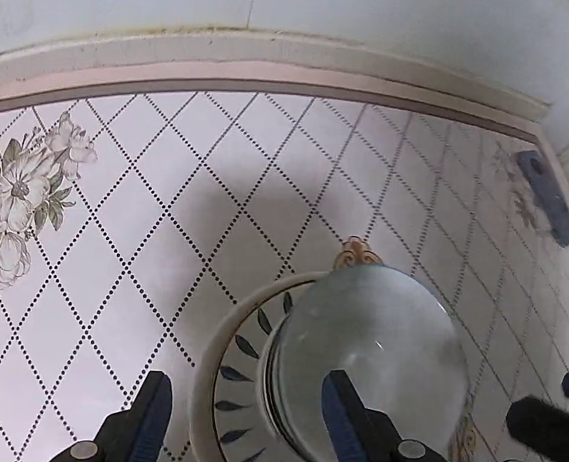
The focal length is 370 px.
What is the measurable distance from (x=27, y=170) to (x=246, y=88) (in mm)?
251

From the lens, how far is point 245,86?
0.40m

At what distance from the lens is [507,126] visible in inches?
20.12

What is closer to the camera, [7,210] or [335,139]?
[7,210]

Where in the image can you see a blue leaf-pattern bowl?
(243, 403)

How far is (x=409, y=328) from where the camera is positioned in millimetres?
196

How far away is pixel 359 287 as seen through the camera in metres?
0.19

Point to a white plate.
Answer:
[203,416]

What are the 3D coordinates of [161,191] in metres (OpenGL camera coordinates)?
(-0.110, 0.037, -0.322)

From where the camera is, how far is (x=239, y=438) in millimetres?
210

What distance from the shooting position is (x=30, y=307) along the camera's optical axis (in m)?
0.25

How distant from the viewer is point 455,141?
1.476ft

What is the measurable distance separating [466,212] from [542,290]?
0.15 meters

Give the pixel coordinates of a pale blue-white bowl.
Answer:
(375,350)

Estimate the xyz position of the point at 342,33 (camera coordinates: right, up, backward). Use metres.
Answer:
(0.076, 0.245, -0.409)

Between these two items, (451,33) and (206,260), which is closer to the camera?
(206,260)

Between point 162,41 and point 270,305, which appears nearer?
point 270,305

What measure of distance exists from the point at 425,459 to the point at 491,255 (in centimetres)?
37.5

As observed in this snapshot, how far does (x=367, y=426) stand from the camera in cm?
8.7

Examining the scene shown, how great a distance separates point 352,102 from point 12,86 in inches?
16.43
